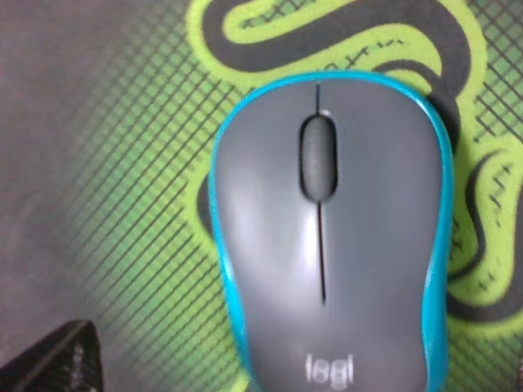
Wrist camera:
Q: What left-right and up-down translation of the end effector aligns it with the mouse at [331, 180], leaving depth alone? Give it in meters.
A: Right: 0.005 metres, up: 0.036 metres.
Q: Determine the axial distance between the fingertips and the mouse. Give it in meters.
A: 0.015 metres.
